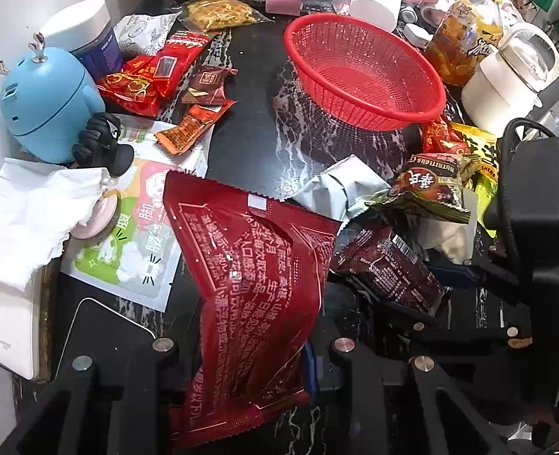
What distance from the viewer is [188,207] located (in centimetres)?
8.0

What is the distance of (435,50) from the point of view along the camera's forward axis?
30.5 cm

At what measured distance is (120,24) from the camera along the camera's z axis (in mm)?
225

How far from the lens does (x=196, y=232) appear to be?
0.259 feet

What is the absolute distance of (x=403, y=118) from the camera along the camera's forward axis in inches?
7.81

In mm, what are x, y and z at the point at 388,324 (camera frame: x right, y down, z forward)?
(90, 77, 198)

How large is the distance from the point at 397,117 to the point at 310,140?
0.276 ft

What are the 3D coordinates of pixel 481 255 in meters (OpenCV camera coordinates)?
(0.224, 0.031, 0.237)

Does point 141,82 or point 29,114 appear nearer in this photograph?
point 29,114

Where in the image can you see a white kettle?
(510, 76)

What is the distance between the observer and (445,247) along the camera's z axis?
0.678ft

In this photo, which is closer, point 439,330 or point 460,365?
point 460,365

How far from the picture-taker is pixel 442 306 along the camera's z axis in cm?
18.5

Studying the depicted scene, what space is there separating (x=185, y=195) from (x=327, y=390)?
0.237 ft

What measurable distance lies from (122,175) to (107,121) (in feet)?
0.158

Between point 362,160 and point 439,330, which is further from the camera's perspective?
point 362,160

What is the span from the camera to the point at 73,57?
139mm

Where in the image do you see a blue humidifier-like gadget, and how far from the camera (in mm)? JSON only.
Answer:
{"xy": [48, 105], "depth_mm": 125}

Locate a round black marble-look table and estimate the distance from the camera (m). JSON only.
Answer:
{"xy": [252, 69], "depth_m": 0.267}

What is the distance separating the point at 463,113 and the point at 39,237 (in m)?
0.517
